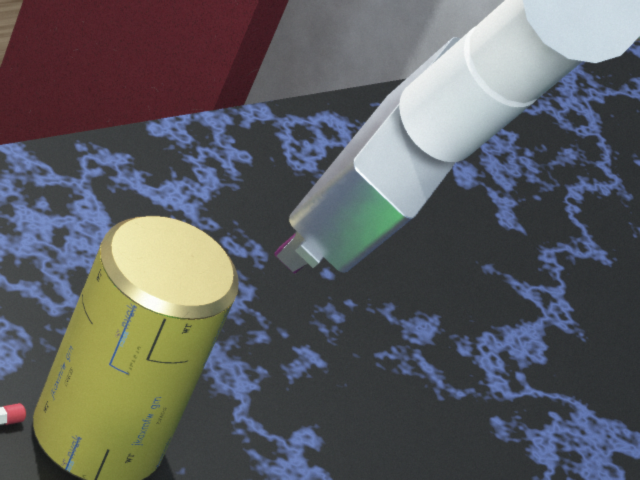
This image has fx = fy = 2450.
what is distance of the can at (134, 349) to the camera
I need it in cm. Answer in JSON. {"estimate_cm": 110.5}
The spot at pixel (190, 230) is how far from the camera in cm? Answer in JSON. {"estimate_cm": 113.3}
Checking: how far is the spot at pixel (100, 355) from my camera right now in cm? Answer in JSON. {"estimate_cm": 111.5}
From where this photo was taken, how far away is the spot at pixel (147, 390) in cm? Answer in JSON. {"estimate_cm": 112.1}
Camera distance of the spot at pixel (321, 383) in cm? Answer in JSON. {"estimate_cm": 127.5}
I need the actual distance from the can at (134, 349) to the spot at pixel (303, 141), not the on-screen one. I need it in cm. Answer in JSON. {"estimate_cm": 34.5}
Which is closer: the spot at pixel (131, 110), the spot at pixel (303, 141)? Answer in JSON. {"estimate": "spot at pixel (303, 141)"}
